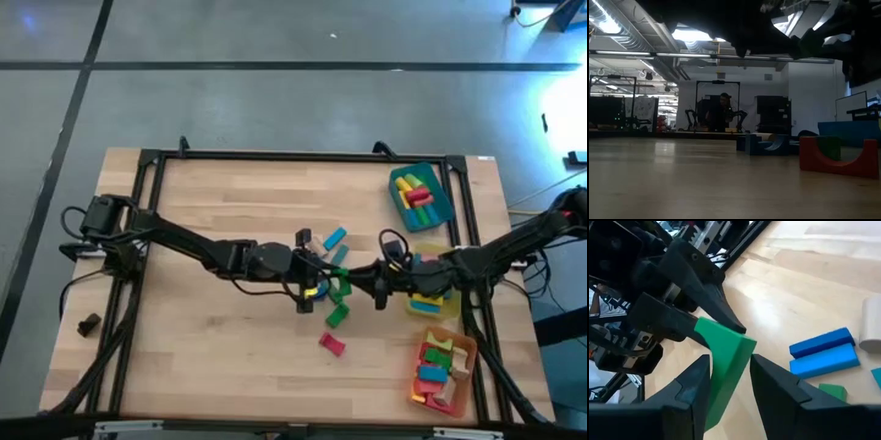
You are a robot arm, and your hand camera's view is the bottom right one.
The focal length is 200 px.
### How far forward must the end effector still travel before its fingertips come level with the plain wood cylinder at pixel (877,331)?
About 3.7 in.

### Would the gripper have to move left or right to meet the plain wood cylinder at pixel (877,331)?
Right.

